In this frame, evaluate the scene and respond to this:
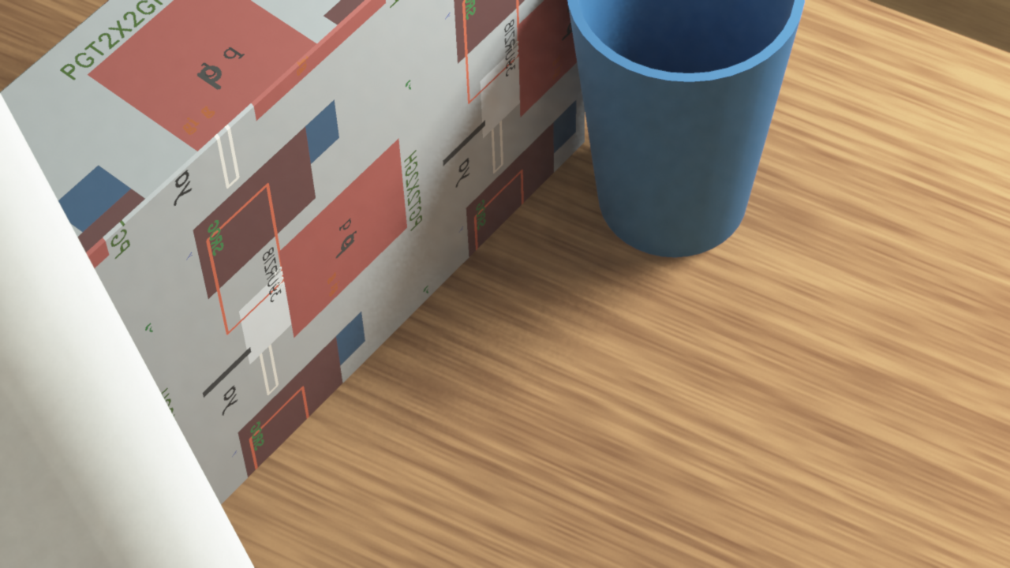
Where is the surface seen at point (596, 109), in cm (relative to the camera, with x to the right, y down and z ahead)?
(2.7, -5.3, 73.5)

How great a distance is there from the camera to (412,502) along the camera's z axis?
0.740 m

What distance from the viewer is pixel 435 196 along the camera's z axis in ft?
2.437

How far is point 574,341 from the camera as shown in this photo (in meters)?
0.771

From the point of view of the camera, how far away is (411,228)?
2.433 feet

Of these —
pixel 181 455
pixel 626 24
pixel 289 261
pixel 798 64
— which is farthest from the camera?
pixel 798 64

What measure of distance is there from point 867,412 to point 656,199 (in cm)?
9.3

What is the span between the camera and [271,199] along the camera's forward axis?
0.660 m

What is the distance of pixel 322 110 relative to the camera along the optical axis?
2.152 ft

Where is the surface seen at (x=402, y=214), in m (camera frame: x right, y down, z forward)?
(-0.031, -0.021, 0.731)

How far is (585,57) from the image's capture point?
0.716 m

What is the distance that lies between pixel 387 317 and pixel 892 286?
0.530ft

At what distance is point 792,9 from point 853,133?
114 mm

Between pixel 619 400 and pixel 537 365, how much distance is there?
0.094 ft

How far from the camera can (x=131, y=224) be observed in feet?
1.998

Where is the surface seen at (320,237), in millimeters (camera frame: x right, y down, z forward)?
(-53, -13, 696)

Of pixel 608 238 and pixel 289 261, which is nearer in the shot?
pixel 289 261

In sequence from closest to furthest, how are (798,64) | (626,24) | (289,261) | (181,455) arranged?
(181,455), (289,261), (626,24), (798,64)

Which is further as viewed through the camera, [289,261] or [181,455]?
[289,261]

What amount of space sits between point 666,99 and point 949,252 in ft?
0.439

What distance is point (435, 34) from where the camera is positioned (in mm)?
685

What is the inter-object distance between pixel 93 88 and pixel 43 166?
2.7cm

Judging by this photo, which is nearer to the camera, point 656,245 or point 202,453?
point 202,453
